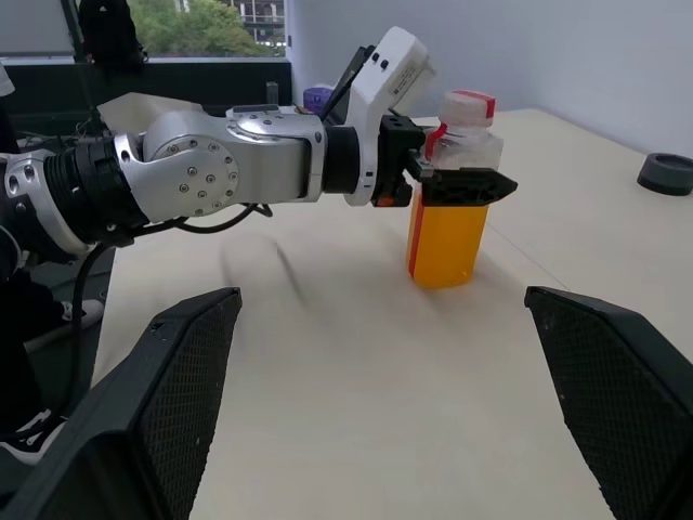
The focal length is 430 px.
(1) Along the viewing direction, how far away is the spot at pixel column 554, row 247? (Unit: inches)
Solution: 17.0 in
(2) Could you estimate how far the drink at column 446, row 242 is from the camera? (Unit: inches)
Solution: 13.5 in
(3) Please tell me whether the spot at pixel column 312, row 285 or the spot at pixel column 222, row 178 is farther from the camera.
Solution: the spot at pixel column 312, row 285
(4) Which sits further from the lens, the spot at pixel column 393, row 224 or the spot at pixel column 48, row 207?
Solution: the spot at pixel column 393, row 224
(5) distance the spot at pixel column 470, row 452 and the drink at column 446, row 242
(Unit: inches)
Solution: 6.3 in
(6) Estimate the distance between the camera and the spot at pixel column 402, row 93. (Unit: inches)
Solution: 10.3 in
(7) Let me check the distance from the spot at pixel column 312, row 285 to the spot at pixel column 393, row 224. (Unit: inches)
Solution: 5.2 in
(8) Tell me the distance from the camera to the spot at pixel column 470, row 452. (Unit: inches)
Solution: 9.7 in
